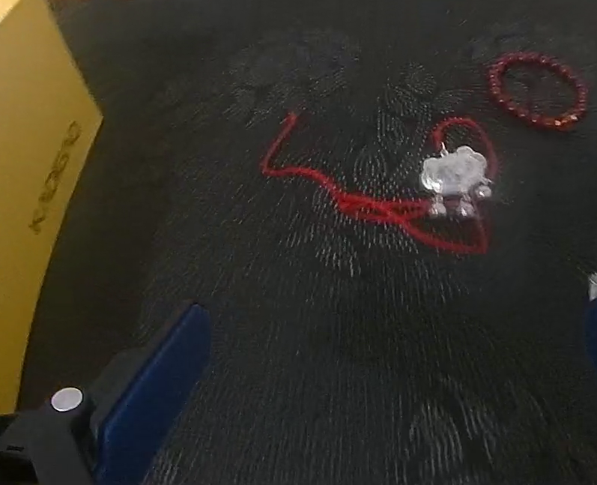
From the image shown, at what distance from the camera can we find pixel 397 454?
0.152 m

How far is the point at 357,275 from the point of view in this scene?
194mm

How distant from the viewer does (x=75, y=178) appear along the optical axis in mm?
250

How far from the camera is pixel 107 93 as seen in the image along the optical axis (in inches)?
11.87

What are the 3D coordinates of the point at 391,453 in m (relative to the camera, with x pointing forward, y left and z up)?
(0.153, -0.030, -0.078)

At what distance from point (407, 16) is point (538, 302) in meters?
0.225

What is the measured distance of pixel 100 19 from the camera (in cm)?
37.7

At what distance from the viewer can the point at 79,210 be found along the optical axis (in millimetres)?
243

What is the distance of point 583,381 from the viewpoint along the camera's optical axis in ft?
0.487

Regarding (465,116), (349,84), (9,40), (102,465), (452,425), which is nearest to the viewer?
(102,465)

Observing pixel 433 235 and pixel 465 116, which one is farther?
pixel 465 116

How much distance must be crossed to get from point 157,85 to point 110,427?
266 mm

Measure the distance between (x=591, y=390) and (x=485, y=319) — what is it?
0.174 feet

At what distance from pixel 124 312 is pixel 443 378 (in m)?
0.142

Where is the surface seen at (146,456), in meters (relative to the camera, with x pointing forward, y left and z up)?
(0.086, 0.034, -0.045)

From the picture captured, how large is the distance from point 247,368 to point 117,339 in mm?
64

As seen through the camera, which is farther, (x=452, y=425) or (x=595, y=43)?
(x=595, y=43)

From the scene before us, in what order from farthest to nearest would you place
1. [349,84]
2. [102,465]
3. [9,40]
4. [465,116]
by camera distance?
[349,84] > [465,116] > [9,40] > [102,465]

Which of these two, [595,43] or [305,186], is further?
[595,43]

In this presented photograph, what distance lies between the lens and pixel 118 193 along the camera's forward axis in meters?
0.245

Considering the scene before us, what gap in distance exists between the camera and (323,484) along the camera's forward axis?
0.151m

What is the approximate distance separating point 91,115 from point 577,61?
0.318 m

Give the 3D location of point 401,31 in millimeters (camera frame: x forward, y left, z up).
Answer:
(283, -67, 143)
